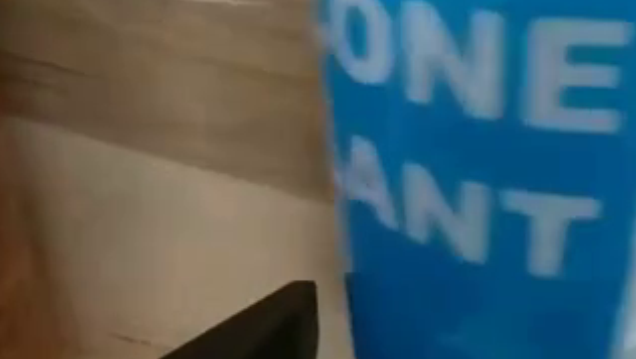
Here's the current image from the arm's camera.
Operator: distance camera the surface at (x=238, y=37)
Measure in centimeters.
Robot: 10.0
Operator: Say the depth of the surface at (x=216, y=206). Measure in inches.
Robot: 4.6
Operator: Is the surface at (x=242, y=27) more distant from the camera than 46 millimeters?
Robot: Yes
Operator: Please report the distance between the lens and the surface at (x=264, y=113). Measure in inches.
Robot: 4.2
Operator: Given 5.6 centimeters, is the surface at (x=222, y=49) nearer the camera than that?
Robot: No
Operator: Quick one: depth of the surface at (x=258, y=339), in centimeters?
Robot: 8.3
